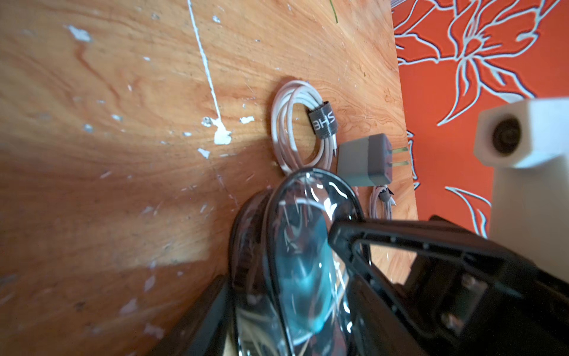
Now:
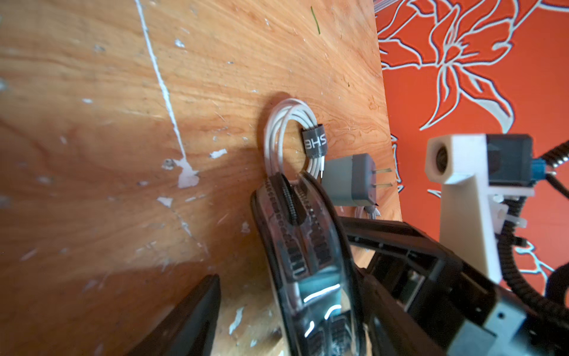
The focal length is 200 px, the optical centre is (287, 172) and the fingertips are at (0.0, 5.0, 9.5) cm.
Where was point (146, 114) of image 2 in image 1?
[190, 76]
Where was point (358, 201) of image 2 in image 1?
[374, 179]
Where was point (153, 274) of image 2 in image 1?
[194, 213]
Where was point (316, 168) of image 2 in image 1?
[329, 148]
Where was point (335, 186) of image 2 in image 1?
[351, 165]
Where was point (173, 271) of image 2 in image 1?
[209, 214]
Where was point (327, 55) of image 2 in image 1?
[344, 44]
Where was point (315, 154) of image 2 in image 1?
[325, 134]
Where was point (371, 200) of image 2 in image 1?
[387, 179]
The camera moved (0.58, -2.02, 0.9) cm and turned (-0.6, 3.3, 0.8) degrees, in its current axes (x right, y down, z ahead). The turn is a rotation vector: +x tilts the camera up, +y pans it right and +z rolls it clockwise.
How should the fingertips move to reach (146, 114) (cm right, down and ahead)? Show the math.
Same point in image 1: (190, 76)
Lens distortion: small
Corrected for the turn = (190, 76) rotated by (0.6, -3.3, -0.8) degrees = (173, 72)
Shift in y = 72 − 114 = -42 px
Pixels from centre = 72 − 172 = -100 px
Depth = (focal length × move down − pixels from centre × move ahead) ÷ shift = (200 × (-2.02) − (-100) × 0.9) ÷ (-42) = (-404 − (-90)) ÷ (-42) = -314 ÷ (-42) = 7.5 cm
Right of the camera ≈ -5.3 cm
Down from the camera ≈ -2.0 cm
Offset = (right, down, depth) − fingertips = (-5.3, -2.0, 7.5) − (0.0, 5.0, 9.5) = (-5.3, -7.0, -2.0) cm
Between the fingers? no
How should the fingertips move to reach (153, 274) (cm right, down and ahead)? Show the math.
Same point in image 1: (194, 213)
Lens distortion: small
Corrected for the turn = (194, 213) rotated by (0.6, -3.3, -0.8) degrees = (180, 213)
Shift in y = 213 − 274 = -61 px
Pixels from centre = 213 − 172 = 41 px
Depth = (focal length × move down − pixels from centre × move ahead) ÷ shift = (200 × (-2.02) − 41 × 0.9) ÷ (-61) = (-404 − 36.9) ÷ (-61) = -440.9 ÷ (-61) = 7.2 cm
Right of the camera ≈ -4.9 cm
Down from the camera ≈ 3.5 cm
Offset = (right, down, depth) − fingertips = (-4.9, 3.5, 7.2) − (0.0, 5.0, 9.5) = (-4.9, -1.5, -2.3) cm
Between the fingers? no
